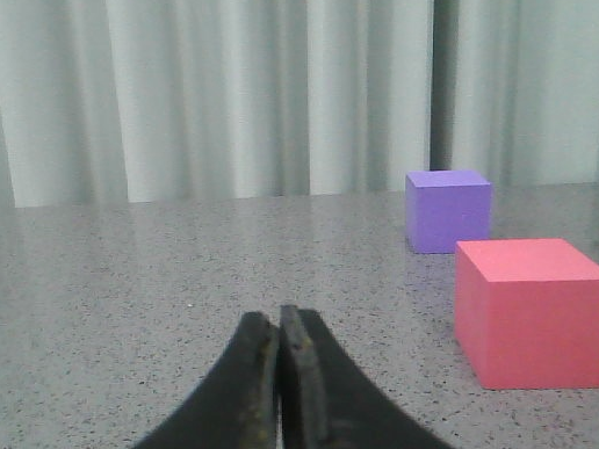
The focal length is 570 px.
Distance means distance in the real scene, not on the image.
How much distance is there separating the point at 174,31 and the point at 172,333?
1.451 feet

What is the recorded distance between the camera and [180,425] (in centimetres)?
7.4

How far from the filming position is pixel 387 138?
0.715 m

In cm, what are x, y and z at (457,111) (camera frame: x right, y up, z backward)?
(19.1, 13.6, -69.8)

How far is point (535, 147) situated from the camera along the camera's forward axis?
729mm

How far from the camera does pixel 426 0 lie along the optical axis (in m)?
0.649

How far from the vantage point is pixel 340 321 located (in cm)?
37.8

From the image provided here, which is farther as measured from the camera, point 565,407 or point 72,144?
point 72,144

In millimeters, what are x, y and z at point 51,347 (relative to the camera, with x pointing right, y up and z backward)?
(-158, -78, -360)

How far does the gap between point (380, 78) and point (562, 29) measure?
0.214 meters

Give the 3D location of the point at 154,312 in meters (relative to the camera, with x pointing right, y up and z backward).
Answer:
(-0.103, -0.063, -0.401)

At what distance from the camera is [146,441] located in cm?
6.9

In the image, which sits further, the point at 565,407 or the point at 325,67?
the point at 325,67

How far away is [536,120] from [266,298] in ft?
1.556

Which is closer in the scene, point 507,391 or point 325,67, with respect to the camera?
point 507,391

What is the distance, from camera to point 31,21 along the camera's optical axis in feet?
2.174

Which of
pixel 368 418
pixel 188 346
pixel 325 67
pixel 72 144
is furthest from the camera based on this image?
pixel 72 144

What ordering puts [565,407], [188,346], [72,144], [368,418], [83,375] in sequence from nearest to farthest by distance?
[368,418]
[565,407]
[83,375]
[188,346]
[72,144]

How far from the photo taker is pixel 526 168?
0.741 metres

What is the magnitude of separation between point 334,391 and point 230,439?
0.064 feet

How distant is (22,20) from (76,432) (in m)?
0.554

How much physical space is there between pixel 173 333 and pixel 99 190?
43.2 cm

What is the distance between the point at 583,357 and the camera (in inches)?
11.61
